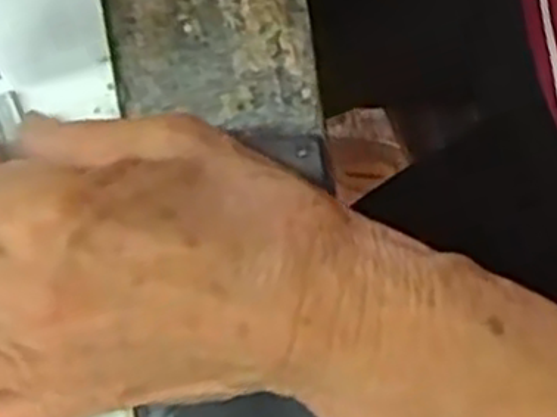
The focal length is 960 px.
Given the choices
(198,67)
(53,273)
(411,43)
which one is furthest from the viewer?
(411,43)

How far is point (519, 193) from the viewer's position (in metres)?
0.435

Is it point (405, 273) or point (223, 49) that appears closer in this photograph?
point (405, 273)

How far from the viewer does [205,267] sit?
0.207 m

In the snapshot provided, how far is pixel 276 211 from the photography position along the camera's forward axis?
0.703ft

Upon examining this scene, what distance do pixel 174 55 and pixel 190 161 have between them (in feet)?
0.217

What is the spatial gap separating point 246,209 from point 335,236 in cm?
2.1

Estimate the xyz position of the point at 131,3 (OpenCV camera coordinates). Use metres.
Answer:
(-0.043, -0.060, 0.281)

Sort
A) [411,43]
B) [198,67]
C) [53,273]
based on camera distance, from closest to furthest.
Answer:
[53,273]
[198,67]
[411,43]

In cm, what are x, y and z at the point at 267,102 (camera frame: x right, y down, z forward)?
(-0.3, -3.0, 27.3)

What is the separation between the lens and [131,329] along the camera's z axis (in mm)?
210

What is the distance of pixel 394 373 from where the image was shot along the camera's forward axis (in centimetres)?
21.7

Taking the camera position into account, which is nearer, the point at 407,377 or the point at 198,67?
the point at 407,377

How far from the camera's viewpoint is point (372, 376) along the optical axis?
0.710ft

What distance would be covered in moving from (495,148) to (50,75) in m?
0.239

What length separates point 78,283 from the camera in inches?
8.04

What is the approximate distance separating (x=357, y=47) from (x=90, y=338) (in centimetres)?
29.8

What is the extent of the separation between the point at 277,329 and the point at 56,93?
0.349 feet

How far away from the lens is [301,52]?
0.899 feet

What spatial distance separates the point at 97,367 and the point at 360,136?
0.904ft

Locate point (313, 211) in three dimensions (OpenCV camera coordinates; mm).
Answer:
(8, 1, 215)

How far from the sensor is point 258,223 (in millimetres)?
212

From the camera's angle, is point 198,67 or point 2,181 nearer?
point 2,181
